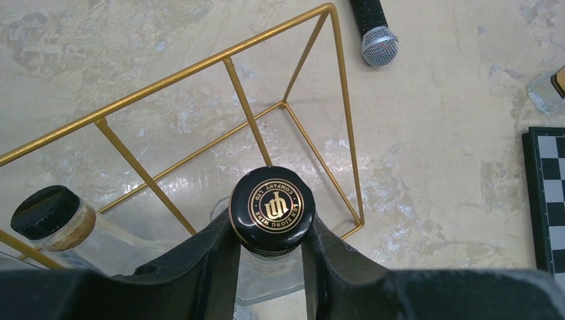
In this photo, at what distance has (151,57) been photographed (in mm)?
370

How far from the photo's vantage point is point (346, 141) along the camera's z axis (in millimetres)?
412

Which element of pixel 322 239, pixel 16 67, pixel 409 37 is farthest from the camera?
pixel 409 37

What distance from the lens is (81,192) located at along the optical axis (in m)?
0.336

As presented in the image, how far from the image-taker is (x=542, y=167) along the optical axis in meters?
0.452

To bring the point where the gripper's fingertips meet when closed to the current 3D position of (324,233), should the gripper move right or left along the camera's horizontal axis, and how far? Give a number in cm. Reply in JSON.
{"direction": "right", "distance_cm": 2.1}

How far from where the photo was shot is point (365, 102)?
42.5 cm

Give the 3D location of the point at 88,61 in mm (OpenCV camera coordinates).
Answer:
(-248, -127, 354)

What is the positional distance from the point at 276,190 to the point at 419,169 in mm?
378

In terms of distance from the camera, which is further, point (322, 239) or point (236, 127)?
point (236, 127)

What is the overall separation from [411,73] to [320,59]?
0.149 m

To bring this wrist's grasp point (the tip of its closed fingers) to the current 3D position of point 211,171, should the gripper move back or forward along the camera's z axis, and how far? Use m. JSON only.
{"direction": "forward", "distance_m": 0.221}

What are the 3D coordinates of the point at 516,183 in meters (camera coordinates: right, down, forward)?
(0.377, 0.033, 0.464)

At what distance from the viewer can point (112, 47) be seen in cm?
36.2

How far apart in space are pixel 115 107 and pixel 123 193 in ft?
0.725

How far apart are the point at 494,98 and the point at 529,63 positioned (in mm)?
106

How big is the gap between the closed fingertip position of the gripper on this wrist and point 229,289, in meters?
0.047

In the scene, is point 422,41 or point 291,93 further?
point 422,41

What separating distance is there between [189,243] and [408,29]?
49.0 centimetres

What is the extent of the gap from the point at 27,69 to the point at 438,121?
22.07 inches

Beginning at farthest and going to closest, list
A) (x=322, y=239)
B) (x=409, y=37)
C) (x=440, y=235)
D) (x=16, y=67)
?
1. (x=409, y=37)
2. (x=440, y=235)
3. (x=16, y=67)
4. (x=322, y=239)

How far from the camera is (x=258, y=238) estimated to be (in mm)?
107

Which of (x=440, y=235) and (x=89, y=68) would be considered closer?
(x=89, y=68)

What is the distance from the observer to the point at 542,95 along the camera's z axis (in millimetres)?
469

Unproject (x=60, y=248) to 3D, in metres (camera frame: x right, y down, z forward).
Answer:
(-0.118, 0.045, 0.147)

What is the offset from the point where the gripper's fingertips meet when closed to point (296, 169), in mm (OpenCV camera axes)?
(22, -15, 244)

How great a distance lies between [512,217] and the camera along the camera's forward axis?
1.491ft
